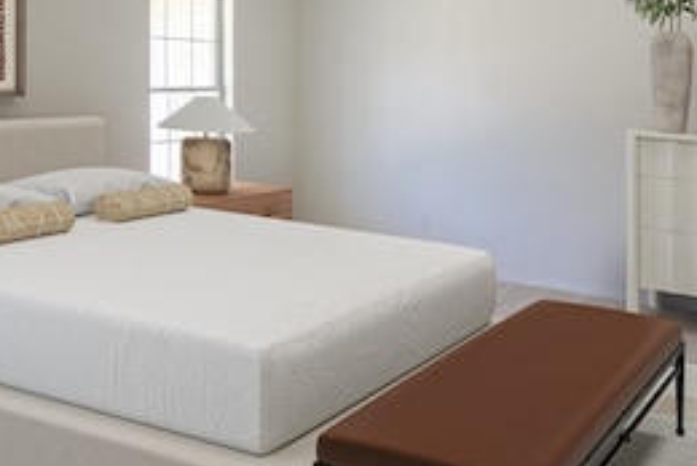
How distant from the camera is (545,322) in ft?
11.3

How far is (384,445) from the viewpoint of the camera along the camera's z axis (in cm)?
236

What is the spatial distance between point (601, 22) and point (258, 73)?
2319 millimetres

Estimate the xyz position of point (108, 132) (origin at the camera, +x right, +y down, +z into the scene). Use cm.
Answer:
(-140, -58, 543)

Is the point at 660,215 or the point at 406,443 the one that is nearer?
the point at 406,443

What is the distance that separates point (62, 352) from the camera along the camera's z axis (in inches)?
109

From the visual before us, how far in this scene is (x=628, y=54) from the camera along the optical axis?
5691 mm

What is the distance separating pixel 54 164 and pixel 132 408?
249cm

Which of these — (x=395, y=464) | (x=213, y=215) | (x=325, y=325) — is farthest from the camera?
(x=213, y=215)

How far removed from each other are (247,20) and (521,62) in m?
1.86

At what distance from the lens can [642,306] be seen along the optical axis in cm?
557

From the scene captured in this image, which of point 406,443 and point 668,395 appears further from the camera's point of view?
point 668,395

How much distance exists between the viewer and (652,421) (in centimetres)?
388

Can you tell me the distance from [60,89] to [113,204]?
1178 mm

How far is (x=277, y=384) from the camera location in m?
2.53

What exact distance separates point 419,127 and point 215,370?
419 centimetres

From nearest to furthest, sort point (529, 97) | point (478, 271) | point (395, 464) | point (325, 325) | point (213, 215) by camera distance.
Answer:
point (395, 464) < point (325, 325) < point (478, 271) < point (213, 215) < point (529, 97)

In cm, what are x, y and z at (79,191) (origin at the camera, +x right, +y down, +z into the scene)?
(-124, -19, 431)

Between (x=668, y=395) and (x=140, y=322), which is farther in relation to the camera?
(x=668, y=395)

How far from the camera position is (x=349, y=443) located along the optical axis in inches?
94.4

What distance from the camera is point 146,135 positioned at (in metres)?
5.71

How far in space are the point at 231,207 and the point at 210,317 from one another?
267 cm

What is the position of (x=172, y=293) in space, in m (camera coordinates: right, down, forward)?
(-0.55, 0.18, 2.98)
